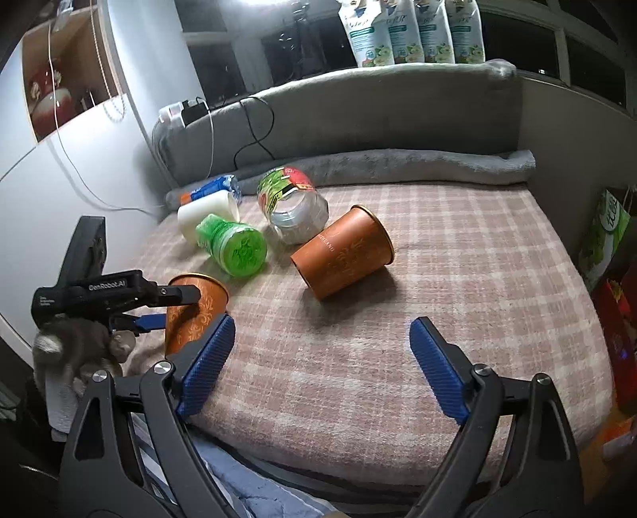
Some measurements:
(1) please estimate depth for the fallen cup located at (x=342, y=251)
Options: 21.7 centimetres | 5.3 centimetres | 10.7 centimetres
Solution: 21.7 centimetres
(2) Along the viewing direction, how far away is the point at (x=452, y=210)?
Options: 30.2 centimetres | 48.8 centimetres
Solution: 30.2 centimetres
(3) Give me the direct distance from the point at (x=490, y=168) to the fallen cup located at (x=342, y=251).
Options: 29.0 centimetres | 6.2 centimetres | 13.4 centimetres
Solution: 29.0 centimetres
(4) From where the camera sits, does the point at (x=301, y=444) lie nearer than the point at (x=408, y=234)?
Options: No | Yes
Solution: Yes
(5) Please report the distance between the lens and the point at (x=114, y=188).
Options: 45.1 centimetres | 27.2 centimetres
Solution: 45.1 centimetres
(6) Could you estimate how far the point at (x=246, y=169) is from the camera?
Options: 26.3 centimetres | 92.8 centimetres | 14.0 centimetres | 49.4 centimetres
Solution: 49.4 centimetres
(7) The point at (x=301, y=444) to the point at (x=114, y=188), how far?
Options: 96.6 centimetres | 67.5 centimetres
Solution: 67.5 centimetres
(8) What's the depth of the point at (x=245, y=270) in this frame?
Options: 14.4 centimetres | 60.8 centimetres | 7.0 centimetres | 29.6 centimetres
Solution: 29.6 centimetres
